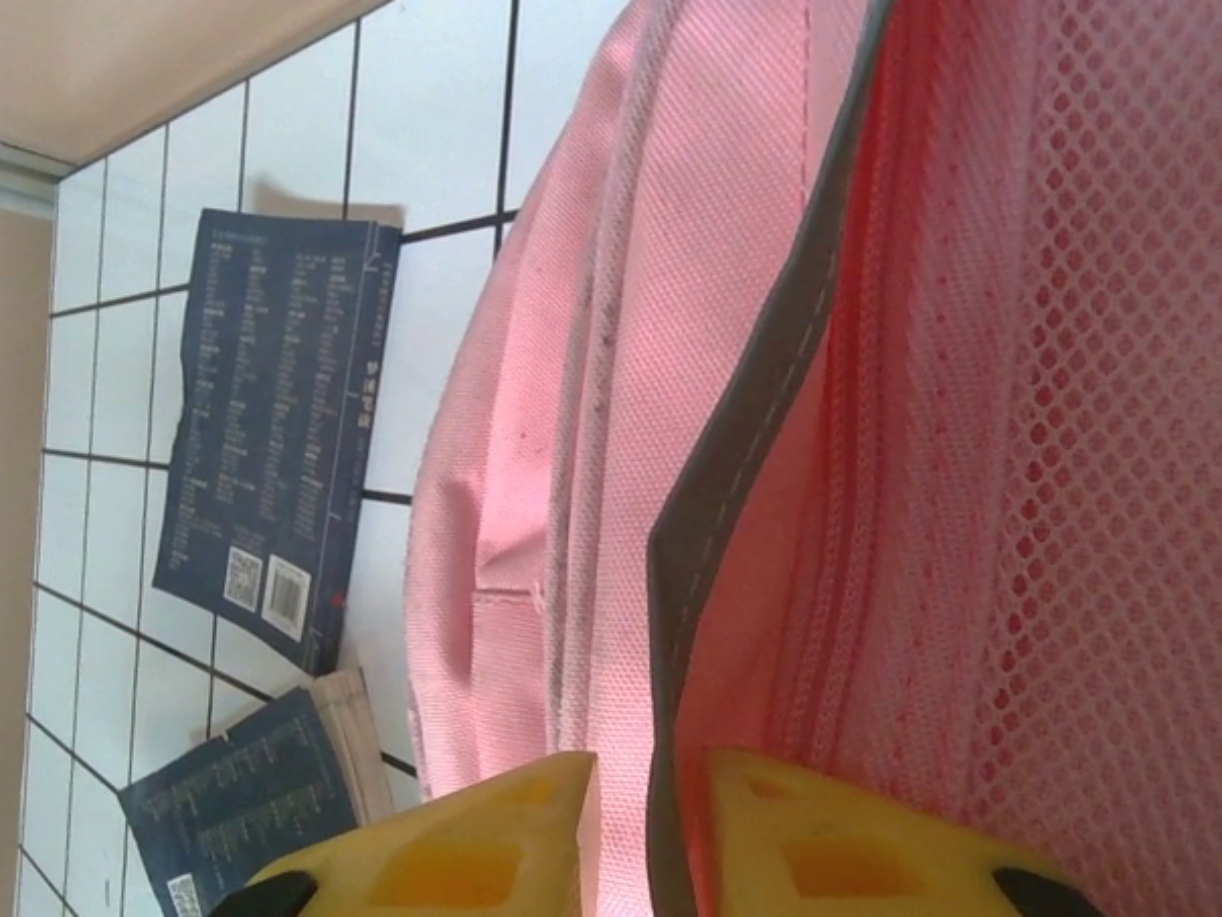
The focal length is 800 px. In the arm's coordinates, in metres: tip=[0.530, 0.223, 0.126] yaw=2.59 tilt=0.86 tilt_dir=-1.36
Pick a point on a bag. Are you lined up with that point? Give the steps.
Bag: at (964, 555)
Where the gripper would land if lowered straight down: (952, 691)
Error right in the picture: about 0.030 m
Error up in the picture: about 0.027 m
Picture right, in the arm's axes = (cos(yaw), sin(yaw)) = (cos(2.59), sin(2.59)) = (-0.852, 0.524)
Picture up, in the arm's axes = (-sin(yaw), cos(yaw)) = (-0.524, -0.852)
Move = error right * picture right + error up * picture up = 0.030 * (-0.852, 0.524) + 0.027 * (-0.524, -0.852) = (-0.040, -0.007) m
Goal = tip + move = (0.530, 0.223) + (-0.040, -0.007) = (0.490, 0.216) m
Distance to move = sqrt((-0.040)^2 + (-0.007)^2) = 0.041 m
Lined up (within 0.02 m)? 0.041 >= 0.02, so no
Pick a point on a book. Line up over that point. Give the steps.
Book: at (290, 294)
Where the gripper would land if lowered straight down: (952, 691)
Error right in the picture: about -0.262 m
Error up in the picture: about 0.152 m
Picture right, in the arm's axes = (cos(yaw), sin(yaw)) = (cos(2.59), sin(2.59)) = (-0.852, 0.524)
Picture up, in the arm's axes = (-sin(yaw), cos(yaw)) = (-0.524, -0.852)
Move = error right * picture right + error up * picture up = -0.262 * (-0.852, 0.524) + 0.152 * (-0.524, -0.852) = (0.144, -0.267) m
Goal = tip + move = (0.530, 0.223) + (0.144, -0.267) = (0.674, -0.044) m
Distance to move = sqrt(0.144^2 + (-0.267)^2) = 0.303 m
Lined up already (within 0.02 m)? 0.303 >= 0.02, so no
